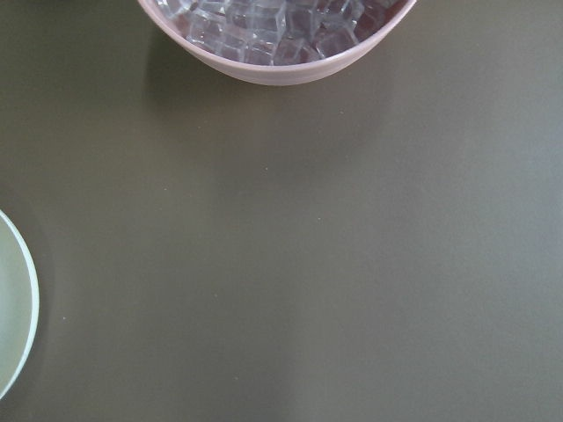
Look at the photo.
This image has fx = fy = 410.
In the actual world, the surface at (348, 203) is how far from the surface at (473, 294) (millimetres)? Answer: 118 millimetres.
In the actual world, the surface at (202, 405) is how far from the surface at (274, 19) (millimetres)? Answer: 291 millimetres.
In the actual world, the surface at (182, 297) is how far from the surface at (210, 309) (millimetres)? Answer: 24 millimetres.
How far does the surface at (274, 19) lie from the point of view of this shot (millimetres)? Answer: 285 millimetres.
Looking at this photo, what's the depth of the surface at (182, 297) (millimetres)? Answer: 321 millimetres.
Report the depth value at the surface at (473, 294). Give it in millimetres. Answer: 313 millimetres.
